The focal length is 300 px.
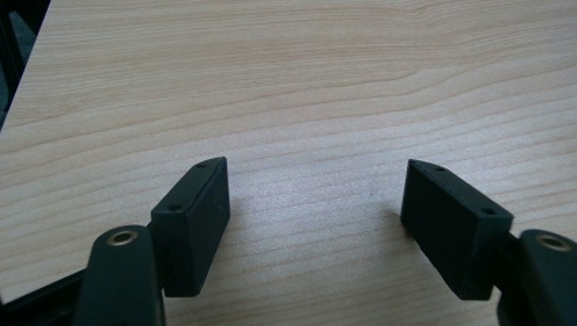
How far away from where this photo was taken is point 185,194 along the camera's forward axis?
0.07 m

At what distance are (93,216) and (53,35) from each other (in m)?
0.11

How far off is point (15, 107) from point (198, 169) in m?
0.11

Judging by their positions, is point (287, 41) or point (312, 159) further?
point (287, 41)

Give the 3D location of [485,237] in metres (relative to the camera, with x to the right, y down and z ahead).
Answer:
(0.042, 0.016, 0.063)

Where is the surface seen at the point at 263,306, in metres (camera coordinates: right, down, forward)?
(-0.008, 0.046, 0.095)

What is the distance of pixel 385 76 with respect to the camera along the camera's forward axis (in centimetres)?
14.5

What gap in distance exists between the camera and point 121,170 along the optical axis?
11.9cm

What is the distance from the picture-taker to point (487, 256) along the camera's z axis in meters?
0.06

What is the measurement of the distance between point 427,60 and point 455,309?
11.6 cm

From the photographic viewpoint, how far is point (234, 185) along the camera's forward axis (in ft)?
0.38

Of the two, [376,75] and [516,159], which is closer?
[516,159]

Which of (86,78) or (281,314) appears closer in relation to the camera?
(281,314)

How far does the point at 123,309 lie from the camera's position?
48 mm

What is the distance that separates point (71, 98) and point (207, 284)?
110 millimetres

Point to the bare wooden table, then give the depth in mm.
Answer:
[305, 80], 143 mm

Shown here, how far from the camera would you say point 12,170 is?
0.12 m

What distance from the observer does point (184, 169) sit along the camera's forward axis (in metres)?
0.12
